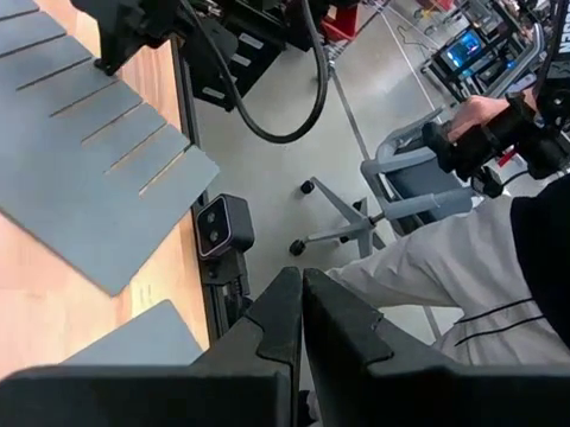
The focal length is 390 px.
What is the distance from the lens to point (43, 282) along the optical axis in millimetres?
248

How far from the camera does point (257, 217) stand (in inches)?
63.95

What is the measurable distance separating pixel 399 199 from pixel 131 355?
1.324m

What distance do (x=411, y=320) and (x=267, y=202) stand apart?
3.233ft

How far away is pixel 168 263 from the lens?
1.038 ft

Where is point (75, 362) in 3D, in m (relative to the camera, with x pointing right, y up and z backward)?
(-0.139, -0.099, -0.246)

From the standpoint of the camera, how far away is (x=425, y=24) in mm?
5270

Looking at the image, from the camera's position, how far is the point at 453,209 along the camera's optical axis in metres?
1.398

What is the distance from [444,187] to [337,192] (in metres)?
0.749

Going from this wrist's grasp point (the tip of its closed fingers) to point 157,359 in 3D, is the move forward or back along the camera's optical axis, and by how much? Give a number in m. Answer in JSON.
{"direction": "forward", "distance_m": 0.160}

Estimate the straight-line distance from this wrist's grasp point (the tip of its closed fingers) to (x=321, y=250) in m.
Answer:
1.690

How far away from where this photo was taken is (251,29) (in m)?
0.638

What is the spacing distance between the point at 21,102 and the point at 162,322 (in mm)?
211

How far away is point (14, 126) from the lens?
0.941ft

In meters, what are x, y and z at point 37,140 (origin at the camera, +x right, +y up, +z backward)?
(-0.197, 0.058, -0.294)

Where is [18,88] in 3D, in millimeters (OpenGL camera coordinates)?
(-220, 103, -304)

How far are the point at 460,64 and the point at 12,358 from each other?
4801 millimetres

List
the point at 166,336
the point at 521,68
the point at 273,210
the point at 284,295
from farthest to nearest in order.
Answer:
the point at 273,210, the point at 521,68, the point at 166,336, the point at 284,295

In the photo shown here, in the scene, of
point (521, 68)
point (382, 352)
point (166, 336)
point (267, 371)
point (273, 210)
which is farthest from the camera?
point (273, 210)

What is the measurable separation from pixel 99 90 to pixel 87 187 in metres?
0.113

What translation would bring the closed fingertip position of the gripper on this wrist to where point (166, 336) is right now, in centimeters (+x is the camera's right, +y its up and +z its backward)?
(-9.3, -7.2, -17.3)

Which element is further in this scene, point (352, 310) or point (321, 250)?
point (321, 250)

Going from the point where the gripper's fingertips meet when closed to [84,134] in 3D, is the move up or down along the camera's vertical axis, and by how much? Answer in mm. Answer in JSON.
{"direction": "up", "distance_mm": 89}

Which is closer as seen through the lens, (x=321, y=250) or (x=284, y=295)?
(x=284, y=295)

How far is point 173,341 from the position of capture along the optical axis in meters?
0.285

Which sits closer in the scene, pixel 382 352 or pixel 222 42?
pixel 382 352

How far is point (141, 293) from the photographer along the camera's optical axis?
0.949 feet
